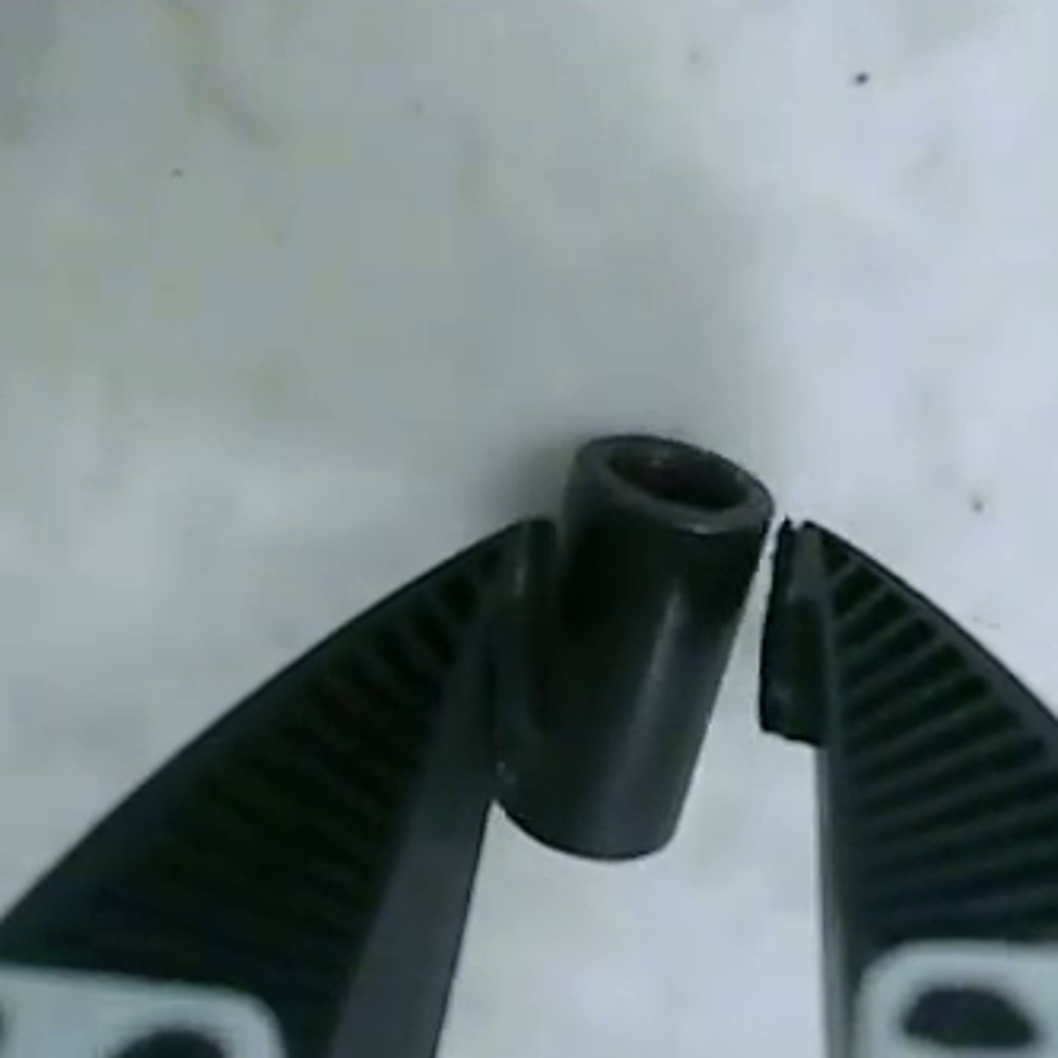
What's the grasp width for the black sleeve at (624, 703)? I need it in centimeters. 1.8 centimeters
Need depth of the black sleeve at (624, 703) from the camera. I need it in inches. 4.8 inches
